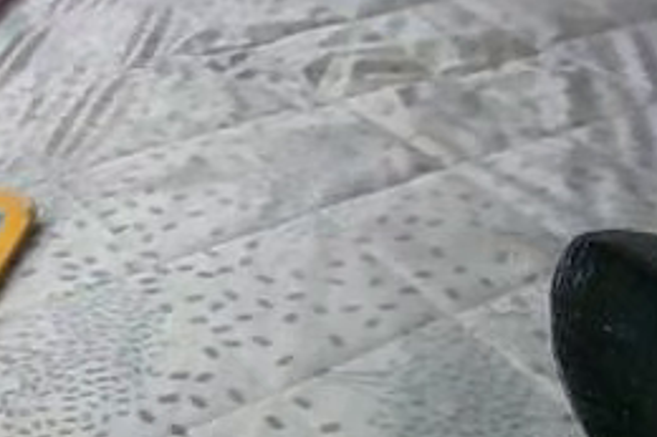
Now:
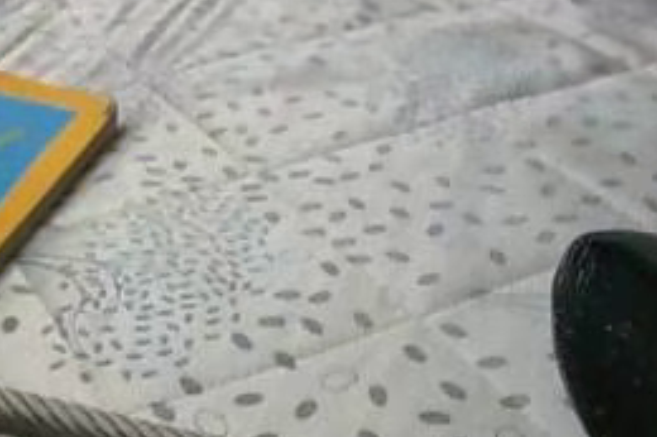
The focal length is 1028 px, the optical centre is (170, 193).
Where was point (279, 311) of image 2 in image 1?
[173, 390]
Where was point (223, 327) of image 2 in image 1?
[131, 404]
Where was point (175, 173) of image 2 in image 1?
[86, 267]
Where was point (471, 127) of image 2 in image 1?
[320, 224]
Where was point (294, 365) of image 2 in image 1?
[186, 434]
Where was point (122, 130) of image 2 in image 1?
[40, 226]
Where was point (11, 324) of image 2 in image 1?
out of view
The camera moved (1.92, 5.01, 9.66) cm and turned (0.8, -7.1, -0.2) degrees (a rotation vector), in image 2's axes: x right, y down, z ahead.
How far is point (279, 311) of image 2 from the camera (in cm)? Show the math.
Match in image 1: (173, 390)
Lens distortion: small
With the camera's turn undone = (173, 390) rotated by (-0.8, 7.1, 0.2) degrees = (301, 407)
Parallax in y = 407 − 311 = 96 px
Pixels from centre = 407 − 193 = 214 px
Depth = (focal length × move down − pixels from centre × move ahead) / parallax = (1028 × 5.01 − 214 × 9.66) / 96 = (5150.28 − 2067.24) / 96 = 3083.04 / 96 = 32.1 cm
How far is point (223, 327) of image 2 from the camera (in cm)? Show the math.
Match in image 1: (131, 404)
Lens distortion: small
With the camera's turn undone = (131, 404) rotated by (-0.8, 7.1, 0.2) degrees = (258, 420)
Parallax in y = 420 − 327 = 93 px
Pixels from centre = 420 − 193 = 227 px
Depth = (focal length × move down − pixels from centre × move ahead) / parallax = (1028 × 5.01 − 227 × 9.66) / 93 = (5150.28 − 2192.82) / 93 = 2957.46 / 93 = 31.8 cm
